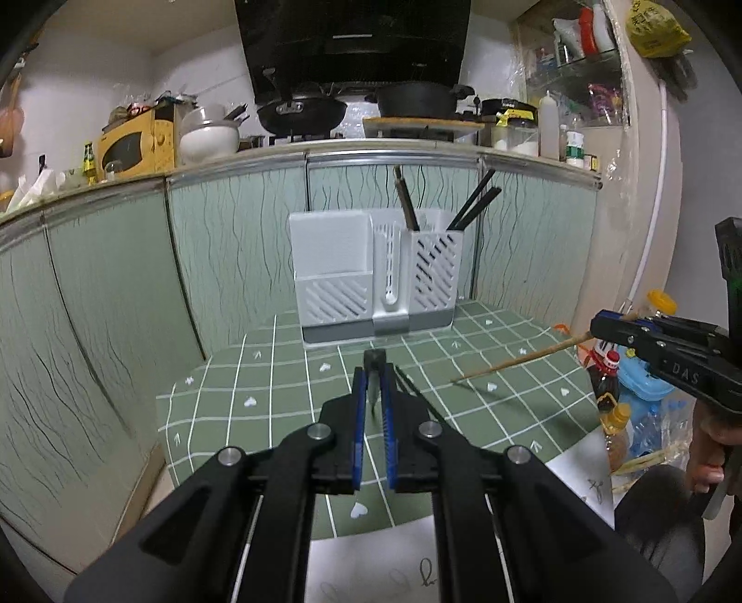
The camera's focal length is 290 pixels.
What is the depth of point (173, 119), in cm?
69.1
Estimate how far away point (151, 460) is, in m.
0.531
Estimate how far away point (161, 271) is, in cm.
67.1
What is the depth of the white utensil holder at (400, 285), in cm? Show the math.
Real size ≈ 19.0 cm
Edges: (374, 209), (385, 333)
Apparent size = √((385 − 374)² + (333 − 209)²) = 124 px
Depth = focal length × real size ÷ apparent size = 290 × 19.0 ÷ 124 = 44.4 cm
